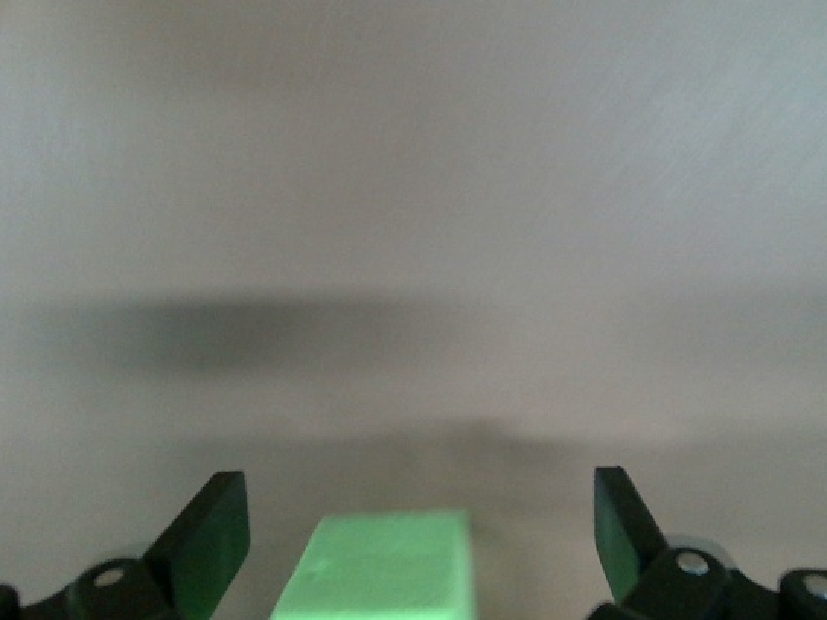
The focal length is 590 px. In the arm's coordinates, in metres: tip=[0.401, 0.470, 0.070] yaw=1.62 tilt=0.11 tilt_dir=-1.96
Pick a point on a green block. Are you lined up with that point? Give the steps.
Green block: pixel (372, 570)
Spot straight below the gripper: (452, 399)
Error right in the picture ≈ -0.023 m
Error up in the picture ≈ -0.049 m
Picture right, in the arm's axes = (cos(yaw), sin(yaw)) = (cos(1.62), sin(1.62)) = (-0.049, 0.999)
Picture up, in the arm's axes = (-sin(yaw), cos(yaw)) = (-0.999, -0.049)
Move = error right × picture right + error up × picture up = -0.023 × (-0.049, 0.999) + (-0.049) × (-0.999, -0.049) = (0.050, -0.021) m
New position = tip + move = (0.401, 0.470) + (0.050, -0.021) = (0.451, 0.449) m
Distance to move = √(0.050² + (-0.021)²) = 0.054 m
Lined up (within 0.02 m)? 0.054 ≥ 0.02, so no
